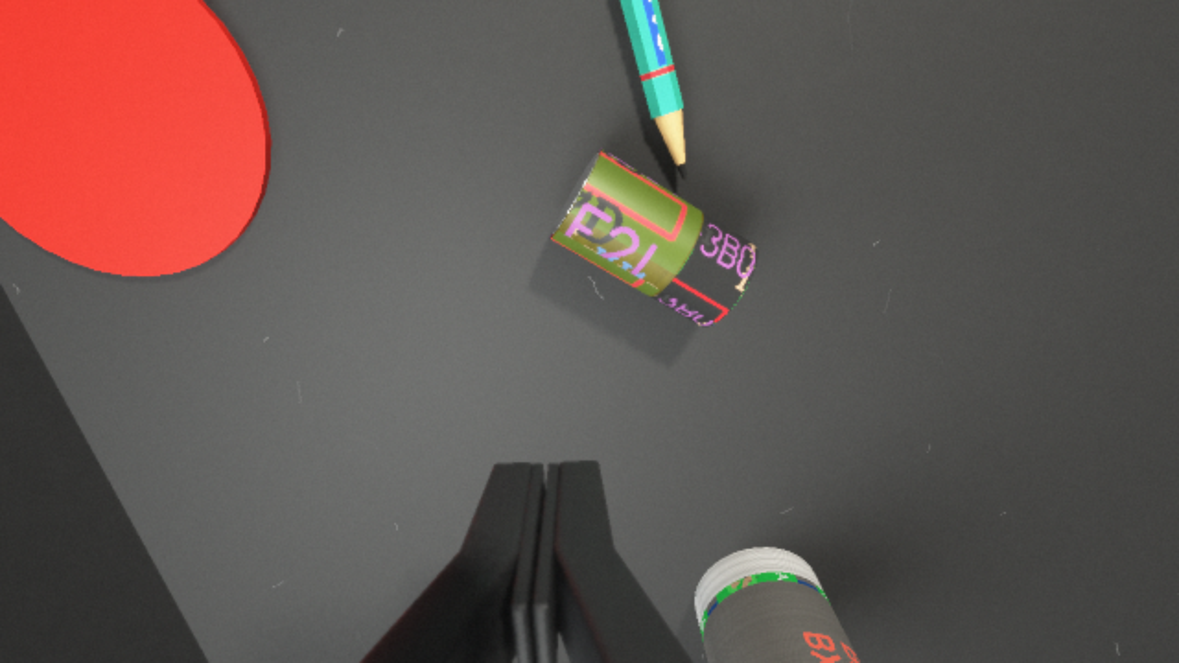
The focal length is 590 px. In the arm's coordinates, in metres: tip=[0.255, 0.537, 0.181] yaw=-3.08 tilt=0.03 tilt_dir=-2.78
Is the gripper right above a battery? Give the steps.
Battery: pixel (654, 242)
Where the gripper would land: (560, 304)
Gap right in the image ~ 0.031 m
Gap up in the image ~ 0.030 m
Image right, in the arm's axes = (cos(yaw), sin(yaw)) = (cos(-3.08), sin(-3.08)) = (-0.998, -0.062)
Image up, in the arm's axes = (-sin(yaw), cos(yaw)) = (0.062, -0.998)
Move = gap right * image right + gap up * image up = 0.031 * (-0.998, -0.062) + 0.030 * (0.062, -0.998) = (-0.029, -0.032) m
New position = tip + move = (0.255, 0.537) + (-0.029, -0.032) = (0.226, 0.505) m
Length of the move = sqrt((-0.029)**2 + (-0.032)**2) = 0.043 m
Lined up (within 0.02 m)? 0.043 >= 0.02, so no
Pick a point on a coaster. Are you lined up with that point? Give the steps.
Coaster: pixel (128, 133)
Where the gripper would land: (560, 304)
Gap right in the image ~ -0.137 m
Gap up in the image ~ 0.067 m
Image right, in the arm's axes = (cos(yaw), sin(yaw)) = (cos(-3.08), sin(-3.08)) = (-0.998, -0.062)
Image up, in the arm's axes = (-sin(yaw), cos(yaw)) = (0.062, -0.998)
Move = gap right * image right + gap up * image up = -0.137 * (-0.998, -0.062) + 0.067 * (0.062, -0.998) = (0.141, -0.058) m
New position = tip + move = (0.255, 0.537) + (0.141, -0.058) = (0.396, 0.479) m
Length of the move = sqrt(0.141**2 + (-0.058)**2) = 0.152 m
Lined up (within 0.02 m)? 0.152 >= 0.02, so no
